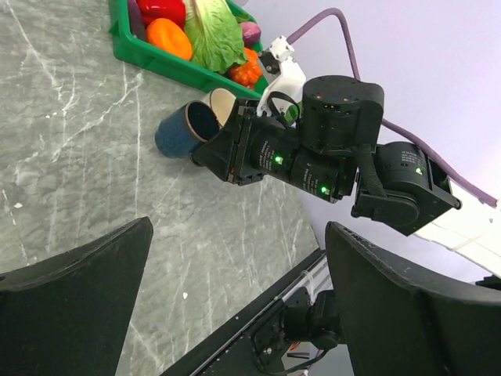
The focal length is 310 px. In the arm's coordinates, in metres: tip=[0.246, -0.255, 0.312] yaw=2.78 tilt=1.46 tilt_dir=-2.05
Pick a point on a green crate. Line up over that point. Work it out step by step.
Green crate: pixel (131, 50)
Spot straight below the gripper: (38, 298)
Gap right in the picture ~ -0.003 m
Gap up in the picture ~ 0.365 m
Picture right, in the arm's axes = (cos(yaw), sin(yaw)) = (cos(2.78), sin(2.78)) = (-0.935, 0.354)
Picture up, in the arm's axes = (-sin(yaw), cos(yaw)) = (-0.354, -0.935)
Move = gap right * picture right + gap up * picture up = -0.003 * (-0.935, 0.354) + 0.365 * (-0.354, -0.935) = (-0.126, -0.342) m
Goal = tip + move = (0.246, -0.255) + (-0.126, -0.342) = (0.120, -0.597) m
Distance to move = sqrt((-0.126)**2 + (-0.342)**2) = 0.364 m
Already lined up (within 0.02 m)? 0.364 >= 0.02, so no
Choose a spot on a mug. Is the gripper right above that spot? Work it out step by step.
Mug: pixel (178, 135)
Spot straight below the gripper: (38, 298)
Gap right in the picture ~ 0.070 m
Gap up in the picture ~ 0.209 m
Picture right, in the arm's axes = (cos(yaw), sin(yaw)) = (cos(2.78), sin(2.78)) = (-0.935, 0.354)
Picture up, in the arm's axes = (-sin(yaw), cos(yaw)) = (-0.354, -0.935)
Move = gap right * picture right + gap up * picture up = 0.070 * (-0.935, 0.354) + 0.209 * (-0.354, -0.935) = (-0.139, -0.171) m
Goal = tip + move = (0.246, -0.255) + (-0.139, -0.171) = (0.107, -0.426) m
Distance to move = sqrt((-0.139)**2 + (-0.171)**2) = 0.220 m
Lined up (within 0.02 m)? 0.220 >= 0.02, so no
